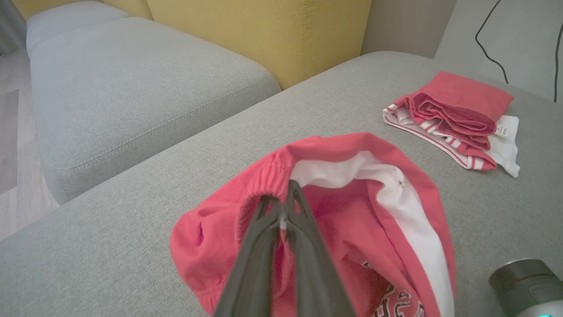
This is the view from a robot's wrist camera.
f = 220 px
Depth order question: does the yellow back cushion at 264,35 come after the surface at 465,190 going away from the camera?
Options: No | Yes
Yes
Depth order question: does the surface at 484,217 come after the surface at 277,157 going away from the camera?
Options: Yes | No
Yes
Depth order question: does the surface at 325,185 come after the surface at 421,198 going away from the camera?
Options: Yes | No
No
